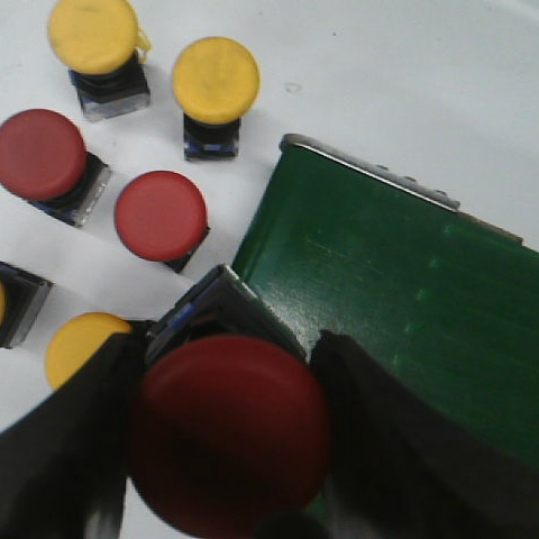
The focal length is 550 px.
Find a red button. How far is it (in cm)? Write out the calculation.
Position in the image: (38, 154)
Opposite edges: (38, 109), (38, 200)
Apparent size = 200 − 109 = 91 px
True size ≈ 3.8 cm
Distance from the camera = focal length × true size ÷ apparent size = 550 × 3.8 ÷ 91 = 23.0 cm
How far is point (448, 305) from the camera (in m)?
0.239
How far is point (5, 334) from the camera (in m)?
0.257
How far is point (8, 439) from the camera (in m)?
0.078
